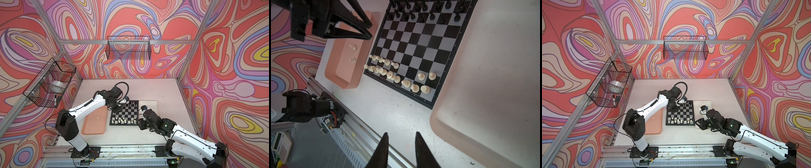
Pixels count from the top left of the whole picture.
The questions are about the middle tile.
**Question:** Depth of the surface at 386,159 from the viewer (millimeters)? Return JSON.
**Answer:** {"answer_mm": 71}

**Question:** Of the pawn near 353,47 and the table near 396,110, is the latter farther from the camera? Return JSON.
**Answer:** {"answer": false}

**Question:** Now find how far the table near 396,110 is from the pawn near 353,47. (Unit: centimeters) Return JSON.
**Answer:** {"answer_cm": 29.3}

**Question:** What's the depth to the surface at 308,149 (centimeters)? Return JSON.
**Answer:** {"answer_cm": 44.5}

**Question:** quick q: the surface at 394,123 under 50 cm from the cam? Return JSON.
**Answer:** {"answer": true}

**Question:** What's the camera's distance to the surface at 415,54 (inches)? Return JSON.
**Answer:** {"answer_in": 9.6}

